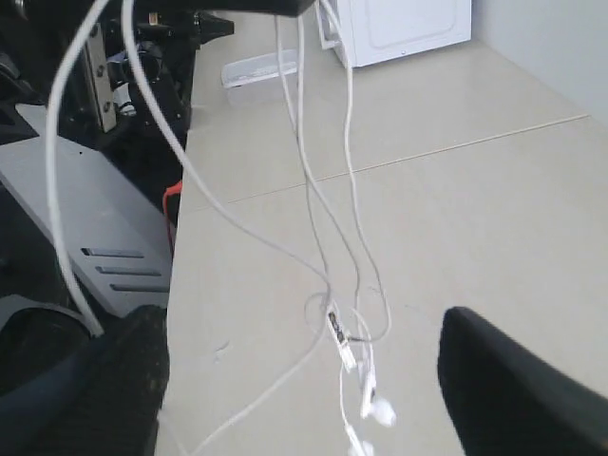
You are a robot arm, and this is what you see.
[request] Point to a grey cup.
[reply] no grey cup visible
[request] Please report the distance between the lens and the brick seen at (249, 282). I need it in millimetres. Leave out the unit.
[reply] not in the image
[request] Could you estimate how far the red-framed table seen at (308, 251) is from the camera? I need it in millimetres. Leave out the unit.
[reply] no red-framed table in this image
[request] How far from the camera would you say the point at (389, 363) is? I need it in millimetres. Leave out the unit.
[reply] 505
[request] distance camera the point at (213, 117)
I need it in millimetres. Leave out the unit.
[reply] 1039
[request] Any pale table in view?
[reply] yes
